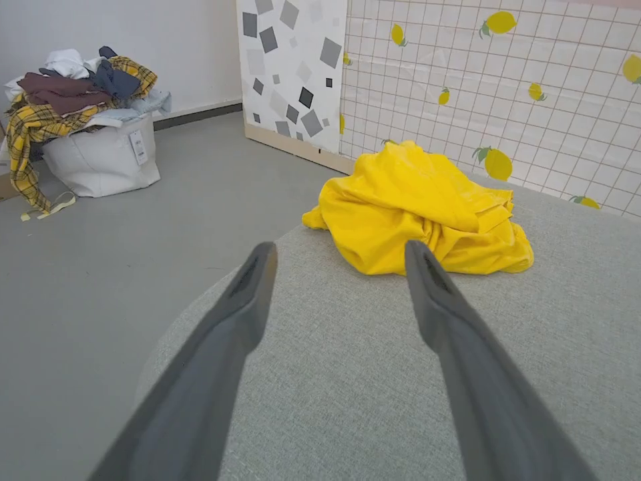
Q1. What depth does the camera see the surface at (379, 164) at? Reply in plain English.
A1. The depth of the surface at (379, 164) is 33.9 centimetres.

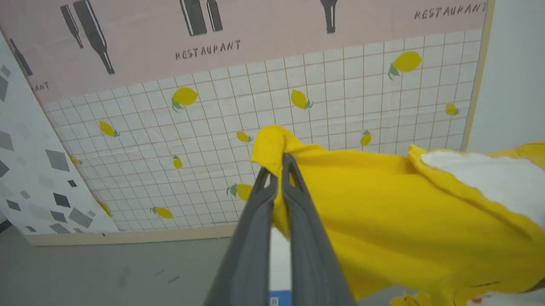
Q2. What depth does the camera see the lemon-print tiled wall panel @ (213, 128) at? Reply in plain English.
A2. The depth of the lemon-print tiled wall panel @ (213, 128) is 61.4 centimetres.

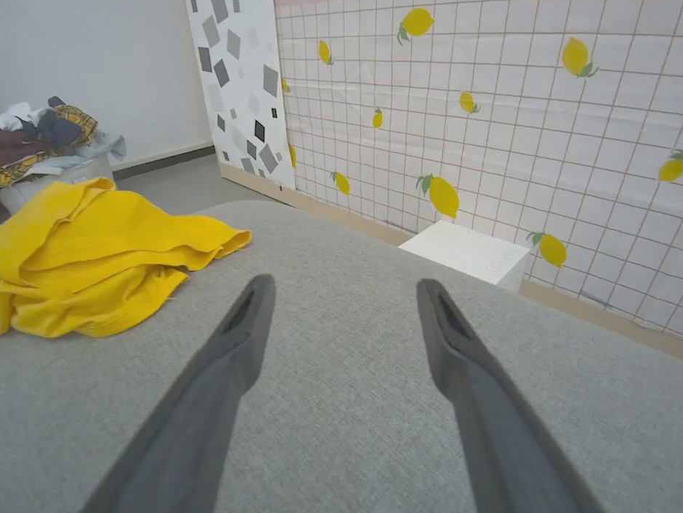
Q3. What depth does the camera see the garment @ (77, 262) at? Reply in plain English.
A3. The depth of the garment @ (77, 262) is 28.4 centimetres.

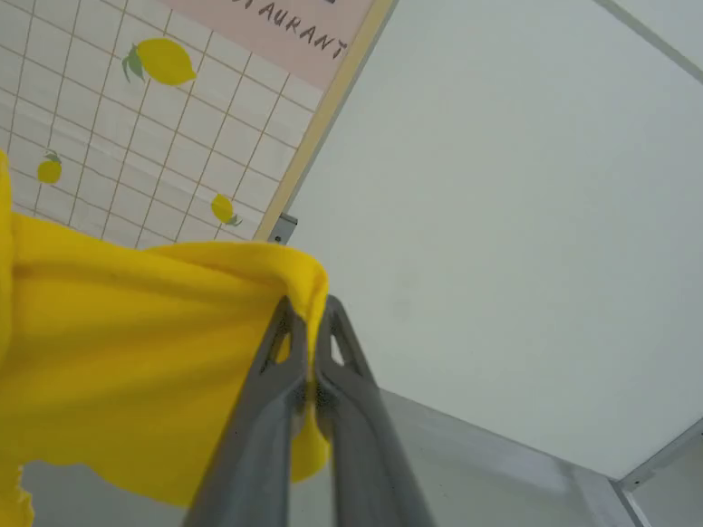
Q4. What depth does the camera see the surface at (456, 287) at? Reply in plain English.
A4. The depth of the surface at (456, 287) is 92.8 centimetres.

